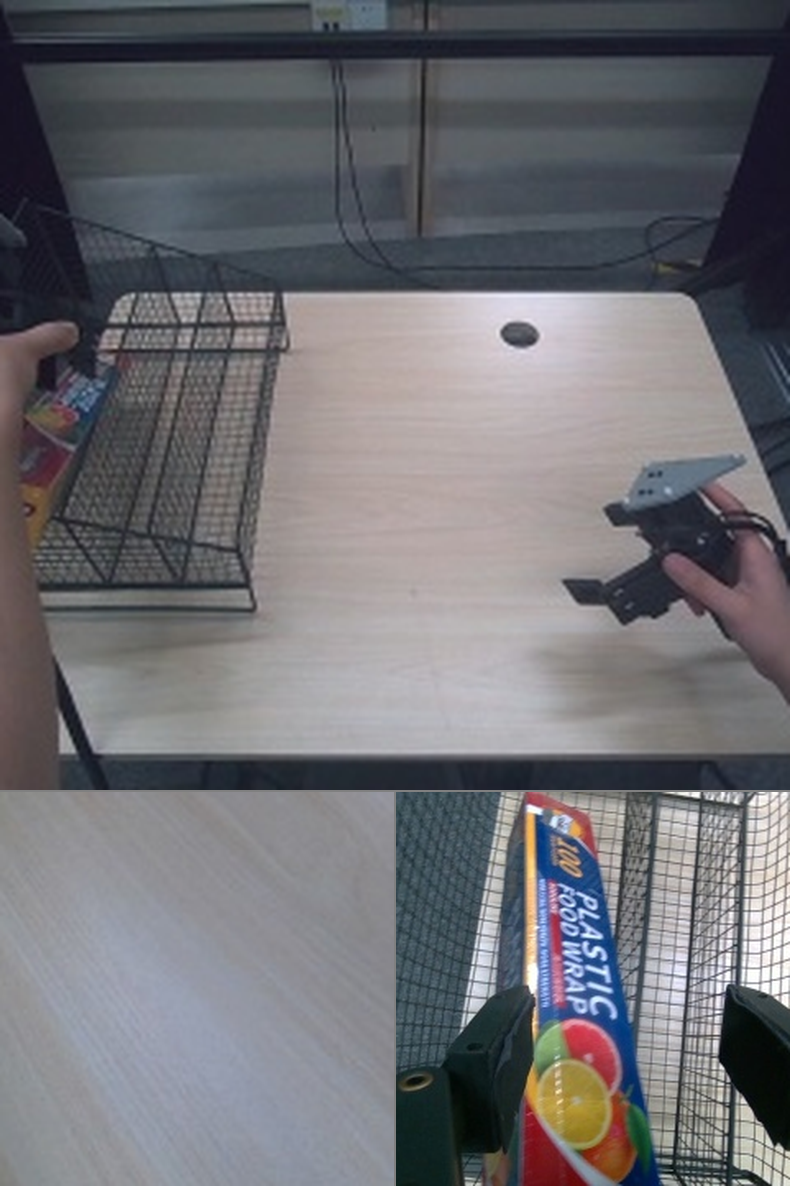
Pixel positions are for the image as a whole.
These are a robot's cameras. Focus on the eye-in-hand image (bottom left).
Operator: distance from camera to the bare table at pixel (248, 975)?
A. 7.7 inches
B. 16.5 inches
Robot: A
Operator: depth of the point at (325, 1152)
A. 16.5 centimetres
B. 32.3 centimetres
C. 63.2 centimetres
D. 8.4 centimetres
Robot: A
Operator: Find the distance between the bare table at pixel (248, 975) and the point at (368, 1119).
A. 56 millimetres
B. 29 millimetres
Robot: A
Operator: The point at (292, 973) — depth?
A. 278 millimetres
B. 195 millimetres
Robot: B
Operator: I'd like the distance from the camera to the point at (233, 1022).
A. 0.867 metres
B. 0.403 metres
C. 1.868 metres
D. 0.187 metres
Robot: D
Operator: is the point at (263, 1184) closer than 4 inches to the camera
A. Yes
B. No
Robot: B
